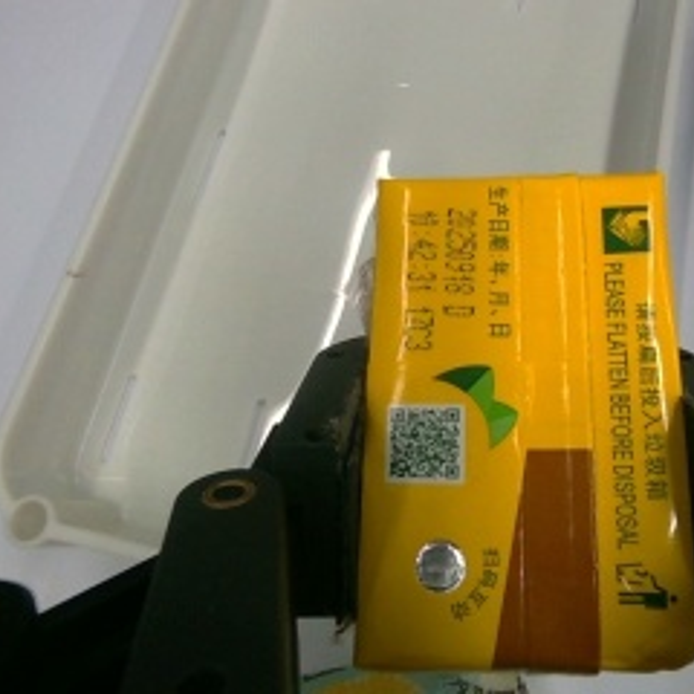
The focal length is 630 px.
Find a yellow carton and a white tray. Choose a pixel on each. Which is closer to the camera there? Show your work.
Yellow carton: pixel (527, 562), depth ≈ 7.9 cm
White tray: pixel (313, 93), depth ≈ 28.6 cm
Compare the depths: 7.9 < 28.6
Answer: yellow carton
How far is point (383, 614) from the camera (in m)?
0.08
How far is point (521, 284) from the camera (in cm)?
8.9
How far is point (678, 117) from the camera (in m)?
0.27
